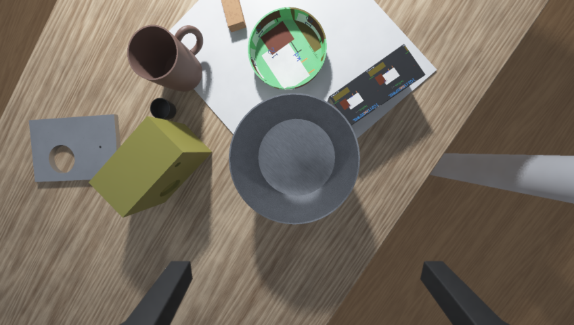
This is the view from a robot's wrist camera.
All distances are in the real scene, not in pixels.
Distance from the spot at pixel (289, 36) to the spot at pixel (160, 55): 202 mm
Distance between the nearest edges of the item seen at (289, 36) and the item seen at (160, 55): 67 mm
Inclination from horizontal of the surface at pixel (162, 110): 0 degrees
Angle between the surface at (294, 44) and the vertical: 90 degrees
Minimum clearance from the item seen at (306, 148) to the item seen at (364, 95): 11 mm
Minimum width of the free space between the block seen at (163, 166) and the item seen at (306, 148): 59 mm
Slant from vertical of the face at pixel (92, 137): 90 degrees
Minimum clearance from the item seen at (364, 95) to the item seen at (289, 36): 39 mm
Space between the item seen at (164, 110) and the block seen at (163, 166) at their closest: 19 mm
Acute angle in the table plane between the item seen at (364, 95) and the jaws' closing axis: 35 degrees
